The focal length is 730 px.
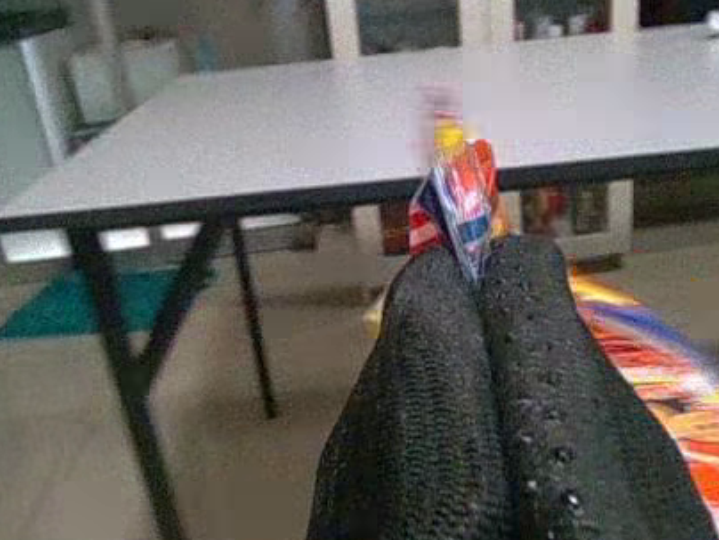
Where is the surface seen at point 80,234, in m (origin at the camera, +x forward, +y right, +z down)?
(0.701, -0.262, -0.035)

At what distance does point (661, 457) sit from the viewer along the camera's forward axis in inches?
2.53

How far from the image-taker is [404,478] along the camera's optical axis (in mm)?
60

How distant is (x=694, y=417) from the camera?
109 mm

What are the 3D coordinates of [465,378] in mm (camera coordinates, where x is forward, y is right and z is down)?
(67, 10, 10)

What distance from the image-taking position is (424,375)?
0.067m

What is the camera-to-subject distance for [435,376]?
0.219 feet

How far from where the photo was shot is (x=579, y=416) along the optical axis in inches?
2.42

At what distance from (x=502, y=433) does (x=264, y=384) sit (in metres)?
1.323

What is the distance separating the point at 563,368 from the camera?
6.6 centimetres

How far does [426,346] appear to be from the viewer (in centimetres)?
7.0

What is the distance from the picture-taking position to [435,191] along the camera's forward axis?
3.85 inches

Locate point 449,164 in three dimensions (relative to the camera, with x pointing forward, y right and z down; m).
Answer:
(0.098, 0.012, -0.014)
